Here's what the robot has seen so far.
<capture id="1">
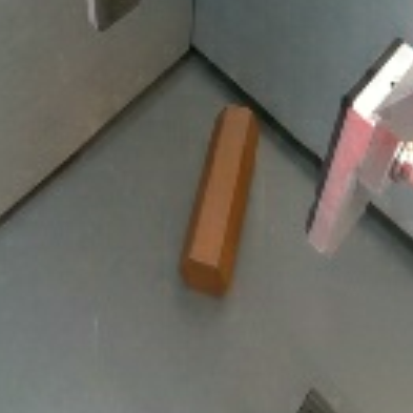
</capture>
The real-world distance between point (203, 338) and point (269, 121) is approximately 0.146 metres.
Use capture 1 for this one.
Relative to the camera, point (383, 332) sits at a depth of 0.310 metres.
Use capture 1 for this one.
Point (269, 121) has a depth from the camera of 0.385 metres.
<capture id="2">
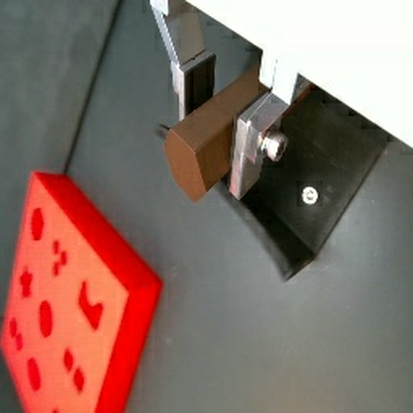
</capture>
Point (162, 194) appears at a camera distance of 0.283 metres.
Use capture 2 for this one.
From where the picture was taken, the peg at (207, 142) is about 0.118 metres away.
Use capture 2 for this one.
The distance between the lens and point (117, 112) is 0.329 metres.
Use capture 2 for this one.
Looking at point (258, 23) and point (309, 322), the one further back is point (309, 322).
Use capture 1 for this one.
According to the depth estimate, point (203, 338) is 0.303 metres from the camera.
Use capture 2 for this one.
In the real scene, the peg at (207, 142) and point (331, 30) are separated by 0.062 metres, point to point.
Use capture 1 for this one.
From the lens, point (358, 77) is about 0.344 metres away.
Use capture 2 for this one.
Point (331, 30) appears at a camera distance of 0.065 metres.
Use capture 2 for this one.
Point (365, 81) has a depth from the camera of 0.065 metres.
